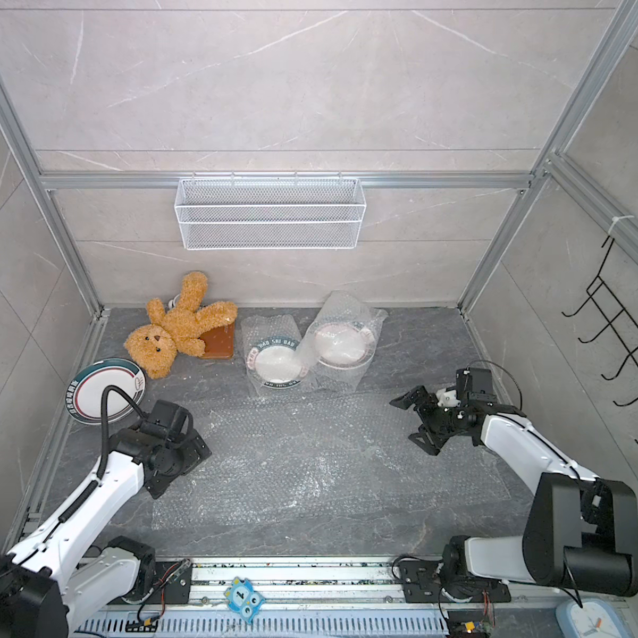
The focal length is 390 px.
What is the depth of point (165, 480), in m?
0.738
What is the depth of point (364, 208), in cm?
86.8
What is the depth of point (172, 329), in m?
1.065
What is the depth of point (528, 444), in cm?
53.9
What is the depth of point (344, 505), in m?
0.846
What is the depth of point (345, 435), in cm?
94.6
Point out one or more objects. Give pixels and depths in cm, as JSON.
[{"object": "white wire mesh basket", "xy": [295, 207], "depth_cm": 87.3}, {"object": "brown teddy bear", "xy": [153, 345], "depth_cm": 101.9}, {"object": "brown wooden block", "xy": [219, 340], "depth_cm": 110.7}]
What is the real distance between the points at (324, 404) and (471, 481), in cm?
37.1
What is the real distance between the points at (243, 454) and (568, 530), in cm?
61.6
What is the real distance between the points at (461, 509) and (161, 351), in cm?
80.1
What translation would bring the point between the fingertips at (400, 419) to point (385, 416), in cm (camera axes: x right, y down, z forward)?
-1.2, 0.8, 7.6
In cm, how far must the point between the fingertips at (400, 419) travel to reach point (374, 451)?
9.8
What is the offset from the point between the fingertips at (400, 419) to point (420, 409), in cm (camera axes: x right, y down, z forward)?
0.4, -4.1, -10.4
